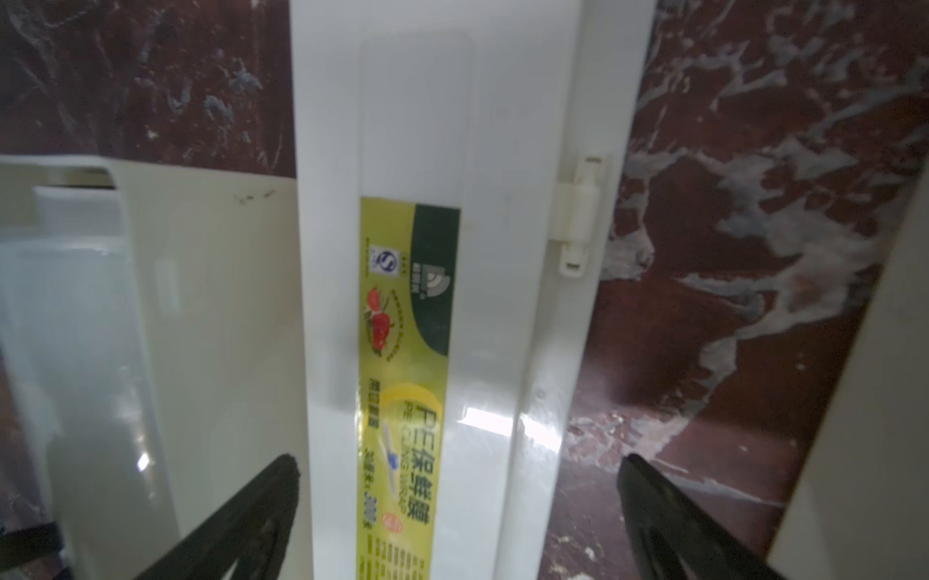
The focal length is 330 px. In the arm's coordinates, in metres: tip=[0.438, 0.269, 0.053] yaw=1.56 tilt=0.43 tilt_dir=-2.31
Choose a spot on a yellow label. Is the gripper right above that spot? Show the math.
Yellow label: pixel (408, 232)
Where the gripper would land: (464, 457)
Gap right in the picture ≈ -0.015 m
Gap up in the picture ≈ 0.064 m
Picture right, in the arm's axes = (cos(yaw), sin(yaw)) = (cos(1.56), sin(1.56)) = (0.011, 1.000)
Picture up, in the arm's axes = (-sin(yaw), cos(yaw)) = (-1.000, 0.011)
Move = gap right × picture right + gap up × picture up = -0.015 × (0.011, 1.000) + 0.064 × (-1.000, 0.011) = (-0.064, -0.014) m
Target = tip + move = (0.438, 0.269) + (-0.064, -0.014) = (0.374, 0.255) m
Length of the move = √((-0.064)² + (-0.014)²) = 0.066 m
Lined up (within 0.02 m)? 0.066 ≥ 0.02, so no
